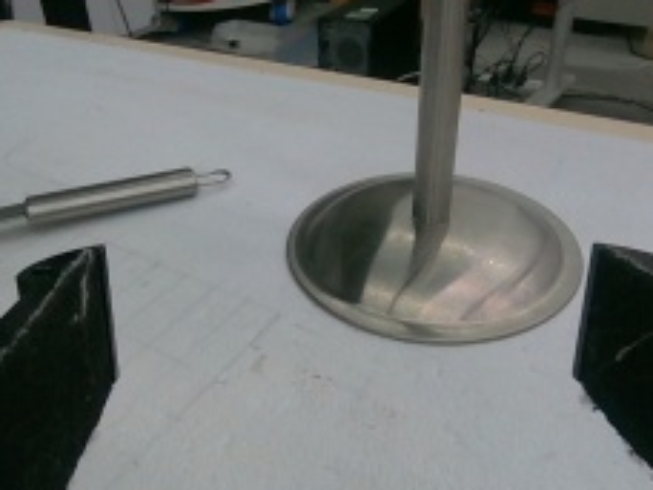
Query: What's the distance to pixel (x=511, y=293) from the camera position in cm? Digits only.
Result: 28.7
Query: how far is it the point located at (x=104, y=199) to pixel (x=7, y=293)
Measure in cm. Digits only.
Result: 7.8
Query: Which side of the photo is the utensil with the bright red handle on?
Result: The left, but its handle is silver.
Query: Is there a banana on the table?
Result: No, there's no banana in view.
Query: depth from camera for pixel (x=419, y=396)
Measure in cm. Digits only.
Result: 24.3
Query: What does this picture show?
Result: A metal post on a round, shiny base stands on a white tabletop between two dark gripper fingers, with a metal utensil handle lying to the left and cluttered equipment behind.
Query: Which one is farther, camera-wise: the point located at (x=104, y=199) or pixel (x=390, y=439)?
Result: point located at (x=104, y=199)
